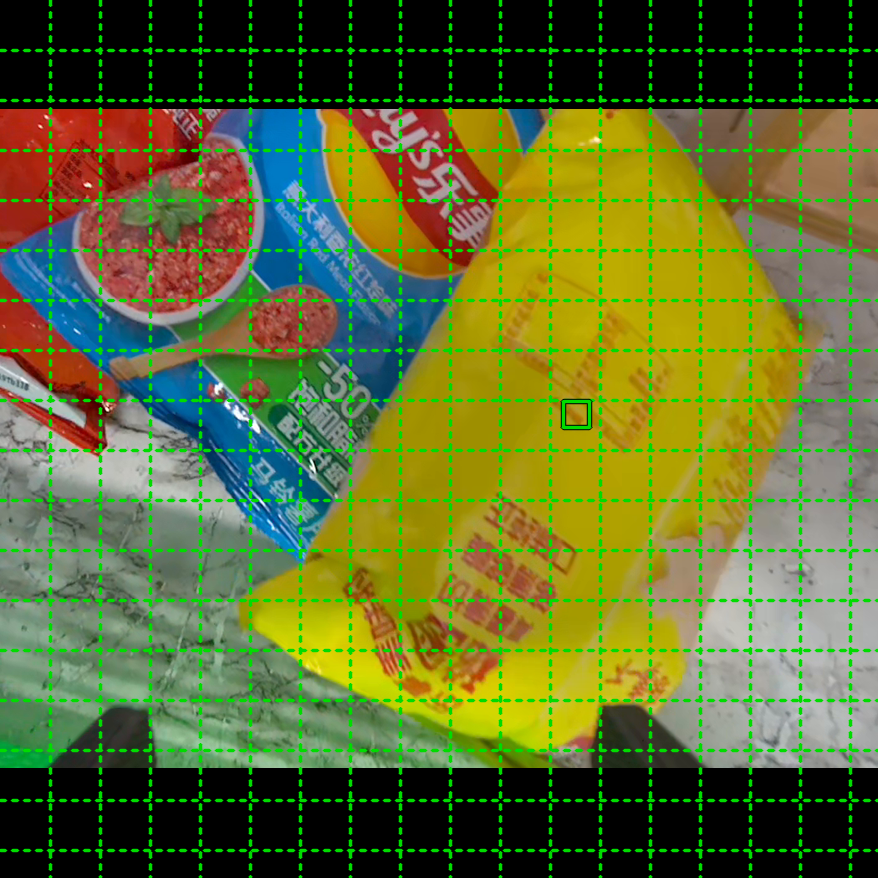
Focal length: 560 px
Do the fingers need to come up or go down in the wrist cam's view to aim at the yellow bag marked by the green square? Up.
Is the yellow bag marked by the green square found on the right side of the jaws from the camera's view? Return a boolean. True
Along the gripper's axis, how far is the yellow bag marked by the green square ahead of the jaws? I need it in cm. 7.2 cm.
